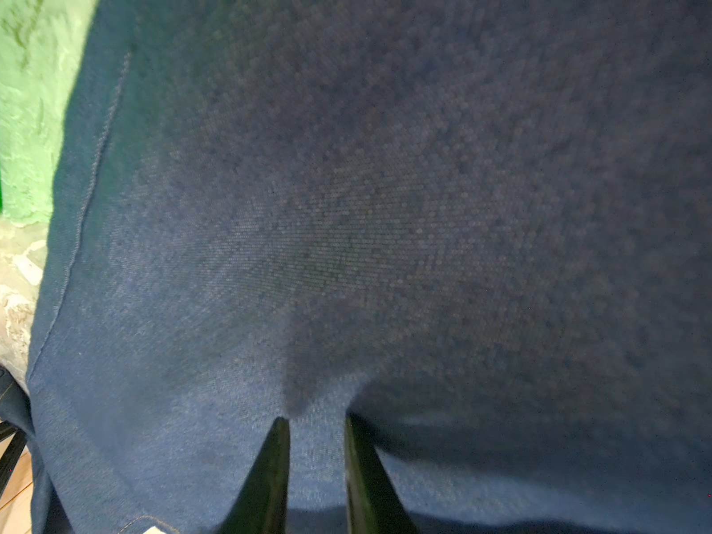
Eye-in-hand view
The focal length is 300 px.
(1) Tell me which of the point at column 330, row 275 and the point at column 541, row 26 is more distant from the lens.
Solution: The point at column 330, row 275.
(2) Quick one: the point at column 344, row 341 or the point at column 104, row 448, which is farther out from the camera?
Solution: The point at column 104, row 448.
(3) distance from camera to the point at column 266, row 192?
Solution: 7.3 cm.
